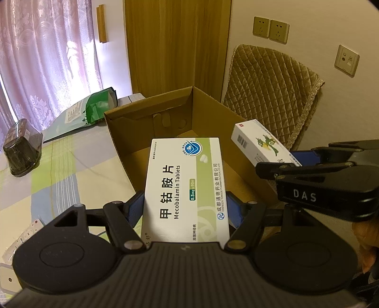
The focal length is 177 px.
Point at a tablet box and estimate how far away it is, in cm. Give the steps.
Position in the image: (187, 194)
Edges: (145, 189), (225, 192)
Size in the image = sqrt((225 - 145)^2 + (192 - 189)^2) = 80 px
Actual size ≈ 6.7 cm
Distance from the camera = focal length * actual size / size in the image = 177 * 6.7 / 80 = 14.8 cm
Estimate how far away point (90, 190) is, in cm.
33.0
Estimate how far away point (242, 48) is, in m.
0.635
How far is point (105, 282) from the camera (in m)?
0.038
